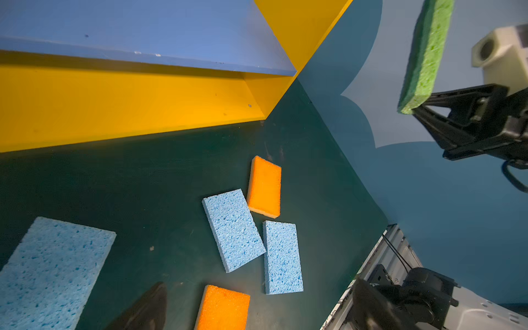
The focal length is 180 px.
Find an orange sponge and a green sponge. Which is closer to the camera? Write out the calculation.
Orange sponge: pixel (264, 179), depth ~ 38.8 cm
Green sponge: pixel (431, 28), depth ~ 19.6 cm
Compare the depths: 19.6 < 38.8
Answer: green sponge
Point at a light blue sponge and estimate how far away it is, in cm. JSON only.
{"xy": [283, 275], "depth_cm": 33.2}
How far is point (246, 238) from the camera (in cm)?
32.1
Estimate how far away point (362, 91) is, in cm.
59.1
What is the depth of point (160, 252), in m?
0.264
